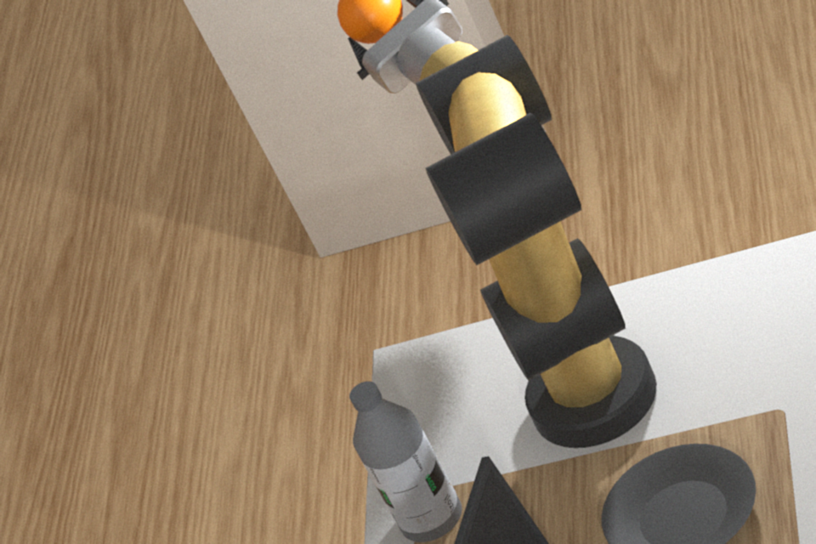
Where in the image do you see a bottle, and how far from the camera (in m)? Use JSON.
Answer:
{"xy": [403, 466], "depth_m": 2.445}

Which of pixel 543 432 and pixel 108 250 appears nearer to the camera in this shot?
pixel 543 432

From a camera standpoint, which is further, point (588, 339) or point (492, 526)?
point (588, 339)

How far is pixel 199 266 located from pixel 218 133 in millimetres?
362

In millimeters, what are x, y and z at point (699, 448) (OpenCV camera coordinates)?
(291, 176, 2439)

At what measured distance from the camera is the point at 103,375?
12.998 ft

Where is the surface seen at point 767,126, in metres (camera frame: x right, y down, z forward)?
(0.558, -0.227, 3.801)

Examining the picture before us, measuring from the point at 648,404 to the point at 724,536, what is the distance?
22.3cm

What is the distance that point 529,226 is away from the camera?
90.17 inches

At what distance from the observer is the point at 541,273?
2.37 meters

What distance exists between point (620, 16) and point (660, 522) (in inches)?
74.18

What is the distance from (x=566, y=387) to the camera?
250.9 cm

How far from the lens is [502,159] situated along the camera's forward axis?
7.461 feet

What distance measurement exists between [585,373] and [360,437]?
24.2cm

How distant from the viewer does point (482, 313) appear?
3725mm

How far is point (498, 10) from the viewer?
4.31 metres

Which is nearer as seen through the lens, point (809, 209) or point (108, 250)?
point (809, 209)

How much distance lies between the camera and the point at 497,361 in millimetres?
2678
